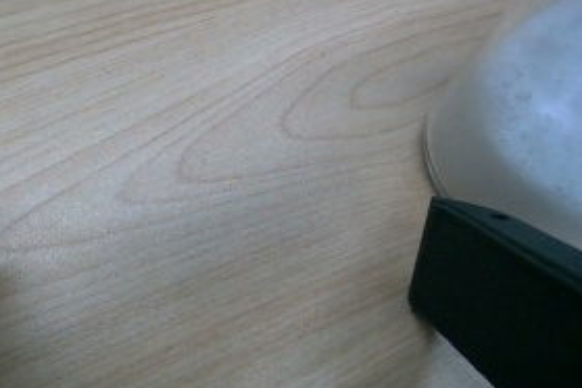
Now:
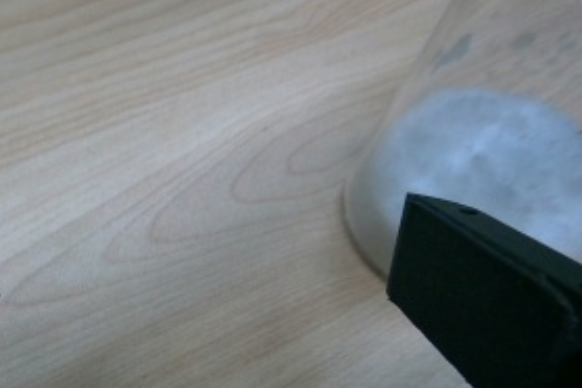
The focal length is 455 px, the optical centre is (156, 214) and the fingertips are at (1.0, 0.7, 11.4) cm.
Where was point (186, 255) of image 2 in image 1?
[225, 198]
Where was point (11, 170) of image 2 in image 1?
[6, 87]
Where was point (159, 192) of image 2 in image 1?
[191, 122]
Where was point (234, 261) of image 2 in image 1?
[286, 209]
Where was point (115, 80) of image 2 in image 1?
out of view
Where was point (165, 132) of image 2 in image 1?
[199, 52]
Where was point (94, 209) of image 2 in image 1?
[109, 138]
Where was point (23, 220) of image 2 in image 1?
[19, 147]
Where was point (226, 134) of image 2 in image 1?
[274, 58]
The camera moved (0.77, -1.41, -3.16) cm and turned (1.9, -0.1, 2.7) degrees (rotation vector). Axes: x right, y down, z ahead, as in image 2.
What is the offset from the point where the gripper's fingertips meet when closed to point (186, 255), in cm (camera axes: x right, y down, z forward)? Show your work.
Same point in image 1: (225, 198)
Lens distortion: small
Without the rotation = (225, 198) rotated by (-1.9, 0.1, -2.7) degrees = (225, 210)
Shift in y = 210 - 255 = -45 px
Pixels from centre = 210 - 214 = -4 px
Depth = (focal length * move down - pixels from centre * move ahead) / shift = (455 * (-1.41) - (-4) * (-3.16)) / (-45) = (-641.55 - 12.64) / (-45) = -654.19 / (-45) = 14.5 cm
Right of the camera = (x - centre x) * depth / focal length = (186 - 156) * 14.5 / 455 = 1.0 cm
Down from the camera = (y - centre y) * depth / focal length = (255 - 214) * 14.5 / 455 = 1.3 cm
Offset = (right, down, depth) - fingertips = (1.0, 1.3, 14.5) - (1.0, 0.7, 11.4) = (0.0, 0.6, 3.1) cm
Between the fingers? no
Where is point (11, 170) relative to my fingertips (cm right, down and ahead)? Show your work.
Same point in image 1: (6, 87)
Lens distortion: small
Without the rotation = (6, 87) rotated by (-1.9, 0.1, -2.7) degrees = (3, 110)
Shift in y = 110 - 170 = -60 px
Pixels from centre = 110 - 214 = -104 px
Depth = (focal length * move down - pixels from centre * move ahead) / shift = (455 * (-1.41) - (-104) * (-3.16)) / (-60) = (-641.55 - 328.64) / (-60) = -970.19 / (-60) = 16.2 cm
Right of the camera = (x - centre x) * depth / focal length = (11 - 156) * 16.2 / 455 = -5.2 cm
Down from the camera = (y - centre y) * depth / focal length = (170 - 214) * 16.2 / 455 = -1.6 cm
Offset = (right, down, depth) - fingertips = (-5.2, -1.6, 16.2) - (1.0, 0.7, 11.4) = (-6.2, -2.3, 4.8) cm
Between the fingers? no
